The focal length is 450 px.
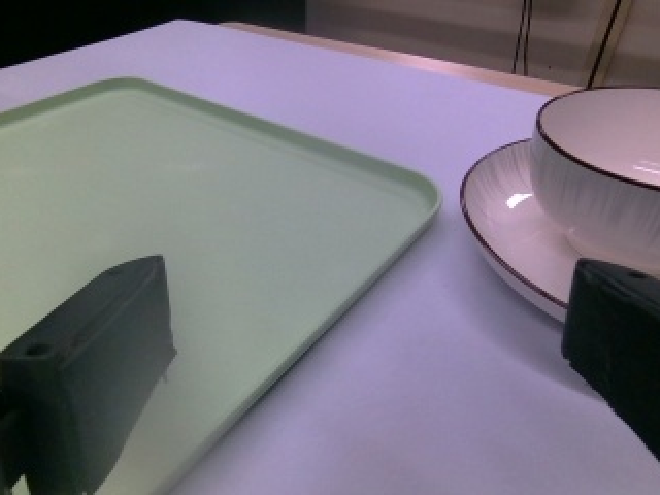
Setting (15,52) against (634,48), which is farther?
(634,48)

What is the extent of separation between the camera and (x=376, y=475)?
0.16m

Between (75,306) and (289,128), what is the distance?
0.982 feet

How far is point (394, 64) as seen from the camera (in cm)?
50.2

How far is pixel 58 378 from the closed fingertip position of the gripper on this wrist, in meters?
0.07

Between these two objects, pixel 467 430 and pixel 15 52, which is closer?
pixel 467 430

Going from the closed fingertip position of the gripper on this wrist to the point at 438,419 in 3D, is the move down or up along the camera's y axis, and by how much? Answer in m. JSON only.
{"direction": "down", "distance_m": 0.061}

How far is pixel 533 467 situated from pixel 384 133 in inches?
10.81

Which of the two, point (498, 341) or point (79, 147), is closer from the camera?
point (498, 341)

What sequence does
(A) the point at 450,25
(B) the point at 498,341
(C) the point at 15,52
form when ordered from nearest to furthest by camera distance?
(B) the point at 498,341, (C) the point at 15,52, (A) the point at 450,25

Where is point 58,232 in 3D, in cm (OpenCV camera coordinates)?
(-16.7, -1.0, 27.3)

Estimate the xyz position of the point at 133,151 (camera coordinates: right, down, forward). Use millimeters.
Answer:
(-155, -76, 350)

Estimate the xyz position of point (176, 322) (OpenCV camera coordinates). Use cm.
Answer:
(-7.4, 3.6, 21.5)

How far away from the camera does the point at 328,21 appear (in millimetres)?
1607

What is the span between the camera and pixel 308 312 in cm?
21.9

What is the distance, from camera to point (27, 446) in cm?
6.0

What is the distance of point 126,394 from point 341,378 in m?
0.13

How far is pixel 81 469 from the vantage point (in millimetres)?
62

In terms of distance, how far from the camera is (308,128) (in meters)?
0.38

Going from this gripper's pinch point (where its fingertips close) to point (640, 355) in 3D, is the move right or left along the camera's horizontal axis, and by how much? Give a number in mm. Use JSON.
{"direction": "right", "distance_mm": 44}

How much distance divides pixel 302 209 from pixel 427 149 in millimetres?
125

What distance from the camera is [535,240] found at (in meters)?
0.26

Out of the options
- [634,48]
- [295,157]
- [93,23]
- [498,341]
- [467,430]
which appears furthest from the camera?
[634,48]

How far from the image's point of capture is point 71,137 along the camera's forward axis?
375 mm

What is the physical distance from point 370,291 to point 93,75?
0.45 metres

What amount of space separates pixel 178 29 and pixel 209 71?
0.667 feet

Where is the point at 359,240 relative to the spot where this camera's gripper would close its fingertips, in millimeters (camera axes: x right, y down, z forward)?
(10, -11, 148)
